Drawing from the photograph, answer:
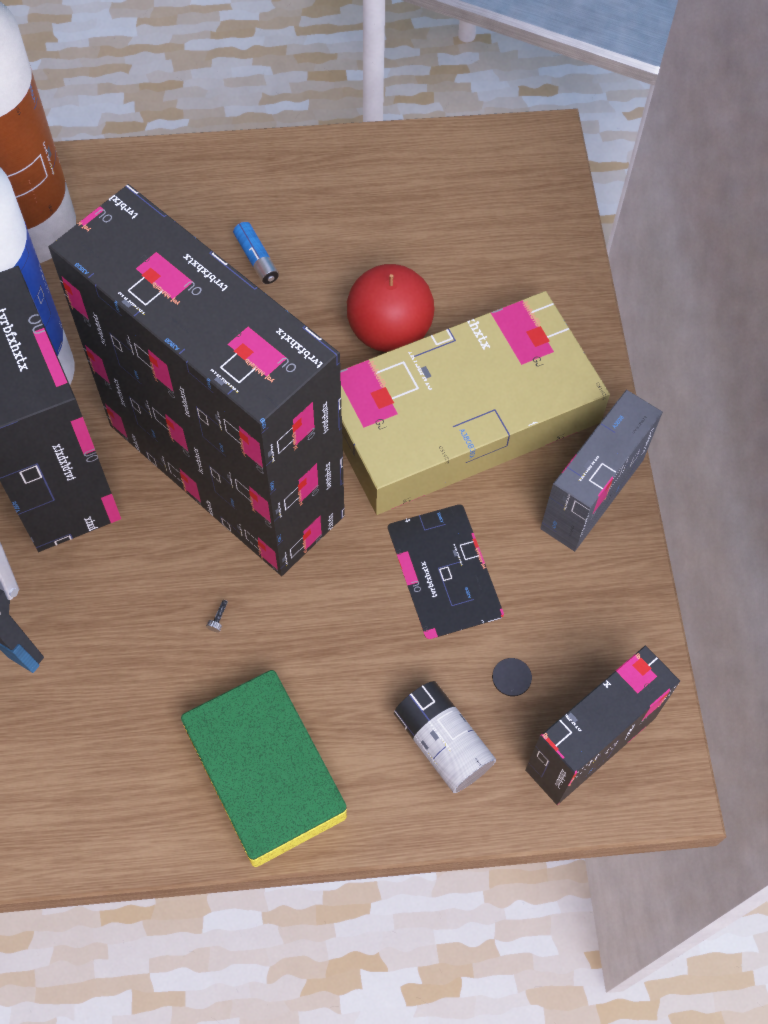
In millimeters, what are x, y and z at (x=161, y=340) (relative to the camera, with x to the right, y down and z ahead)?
(-119, -92, 716)

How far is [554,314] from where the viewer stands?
3.029ft

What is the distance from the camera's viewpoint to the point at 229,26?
2203 millimetres

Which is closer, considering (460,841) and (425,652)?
(460,841)

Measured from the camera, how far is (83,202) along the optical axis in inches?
39.74

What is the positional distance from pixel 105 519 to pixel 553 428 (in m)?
0.306

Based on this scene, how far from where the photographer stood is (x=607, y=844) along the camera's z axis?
80.6cm

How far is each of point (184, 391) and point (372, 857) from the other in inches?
11.75

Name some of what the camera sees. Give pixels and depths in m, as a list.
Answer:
- box (208, 376): 0.706 m
- bolt (215, 622): 0.854 m

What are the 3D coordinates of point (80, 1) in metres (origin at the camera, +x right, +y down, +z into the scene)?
(-0.505, -0.849, 2.222)

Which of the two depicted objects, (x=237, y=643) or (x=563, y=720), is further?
(x=237, y=643)

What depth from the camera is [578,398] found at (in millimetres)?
894

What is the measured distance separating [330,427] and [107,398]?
185mm

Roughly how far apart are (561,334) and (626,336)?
1.033 feet

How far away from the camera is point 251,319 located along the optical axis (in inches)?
28.43

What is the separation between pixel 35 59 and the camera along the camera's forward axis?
216.6 centimetres

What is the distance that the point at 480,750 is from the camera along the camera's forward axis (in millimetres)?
799

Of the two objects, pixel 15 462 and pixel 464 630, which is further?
pixel 464 630
